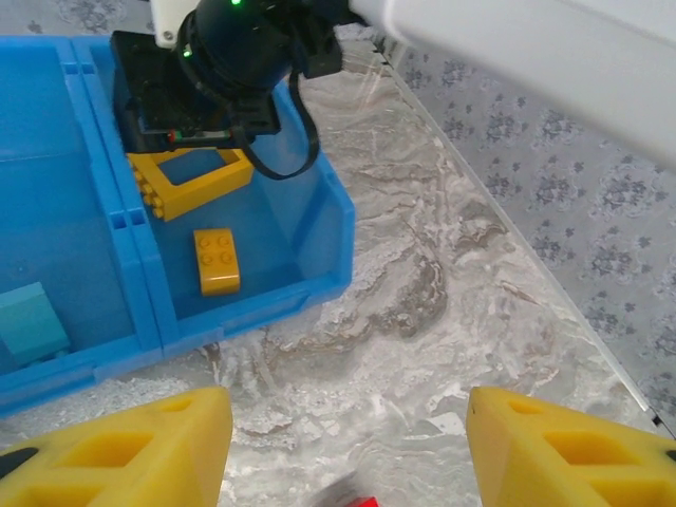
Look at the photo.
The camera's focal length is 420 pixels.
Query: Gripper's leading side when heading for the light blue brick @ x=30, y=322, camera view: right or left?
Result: left
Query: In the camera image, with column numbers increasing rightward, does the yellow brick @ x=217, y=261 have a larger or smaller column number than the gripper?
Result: smaller
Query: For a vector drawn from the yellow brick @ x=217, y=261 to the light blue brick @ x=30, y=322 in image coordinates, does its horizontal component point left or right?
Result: left
